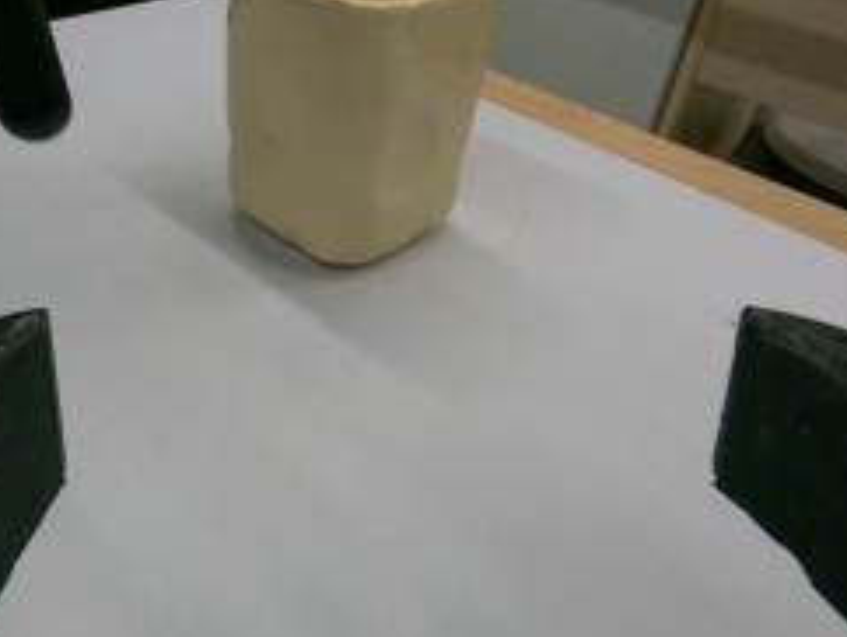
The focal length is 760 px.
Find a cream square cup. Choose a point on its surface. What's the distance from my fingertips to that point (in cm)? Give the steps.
Where the fingertips would meet: pixel (384, 338), depth ≈ 11.2 cm
Cream square cup: pixel (358, 8), depth ≈ 24.4 cm
Ahead = object depth − fingertip depth = 24.4 − 11.2 = 13.2 cm
Right of the fingertips ≈ 0.2 cm
Down from the fingertips ≈ -9.8 cm
Distance = √(ahead² + right² + down²) = √(13.2² + 0.2² + (-9.8)²) = 16.4 cm
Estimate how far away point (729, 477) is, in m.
0.10
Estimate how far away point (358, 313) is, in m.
0.29
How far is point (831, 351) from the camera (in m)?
0.08
